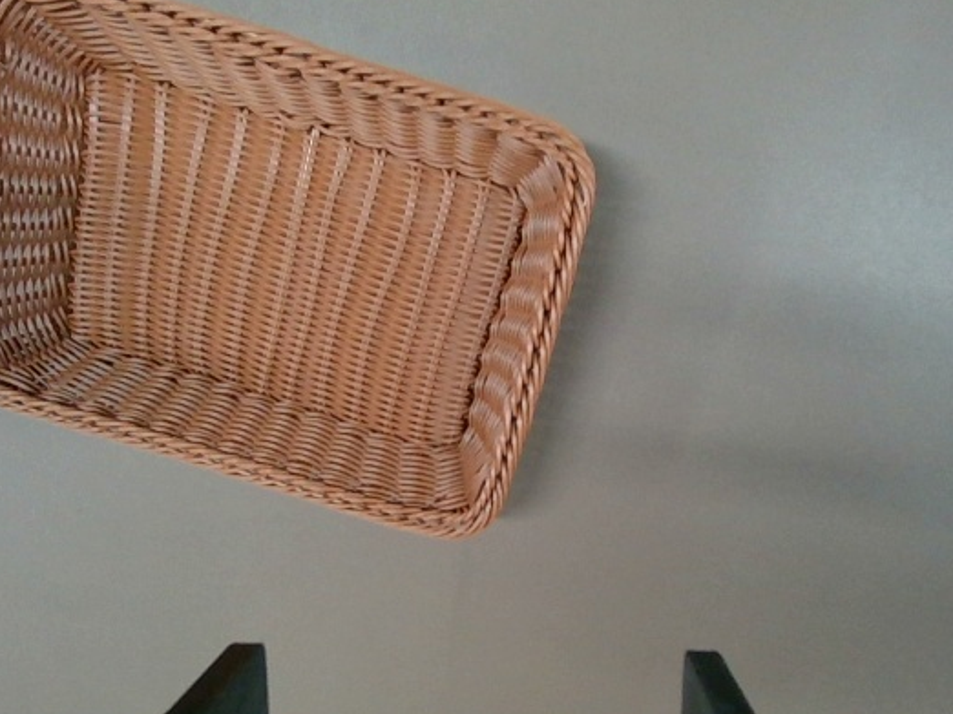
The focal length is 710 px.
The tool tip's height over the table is 31.5 centimeters.
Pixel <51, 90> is 1.9 centimeters above the table.
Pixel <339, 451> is 2.5 centimeters above the table.
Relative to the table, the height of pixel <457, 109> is 5.6 centimeters.
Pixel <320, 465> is 3.9 centimeters above the table.
